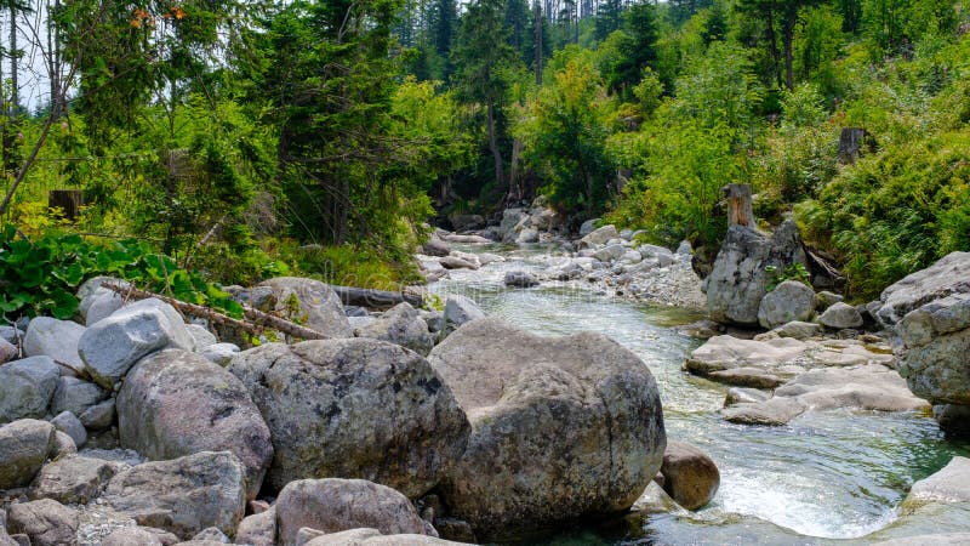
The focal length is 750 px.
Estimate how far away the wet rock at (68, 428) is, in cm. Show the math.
Endpoints: (57, 414), (86, 442)
Real size ≈ 25.8 cm
Size in pixels = √((86 - 57)² + (442 - 414)²) = 40 px
Depth = focal length · real size / size in pixels = 750 · 25.8 / 40 = 483.8 cm
